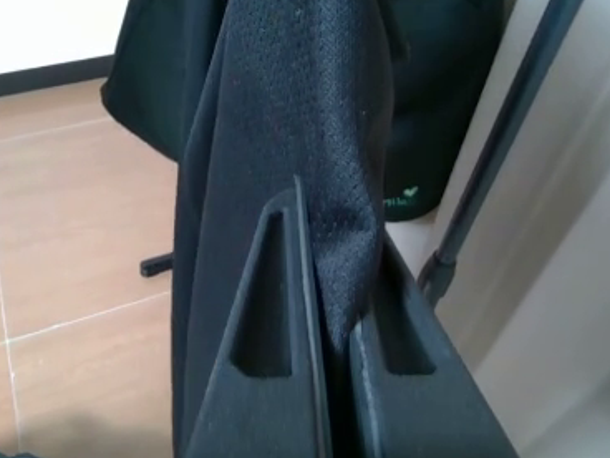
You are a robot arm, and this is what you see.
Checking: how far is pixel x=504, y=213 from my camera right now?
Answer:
76.0 cm
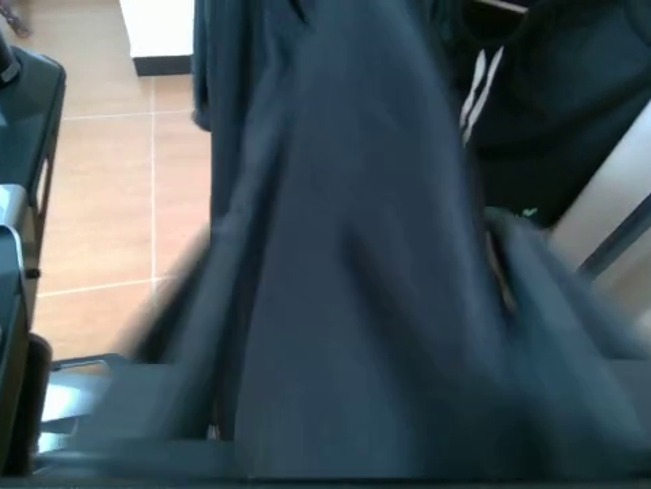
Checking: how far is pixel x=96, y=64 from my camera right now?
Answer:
191.1 cm
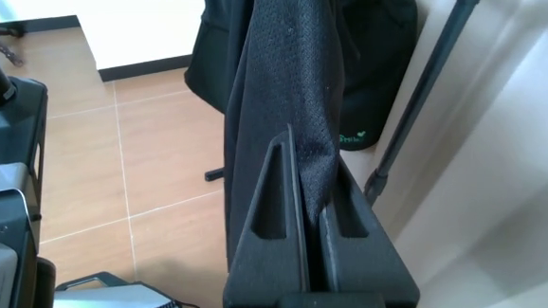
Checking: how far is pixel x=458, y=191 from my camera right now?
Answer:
65.6 cm
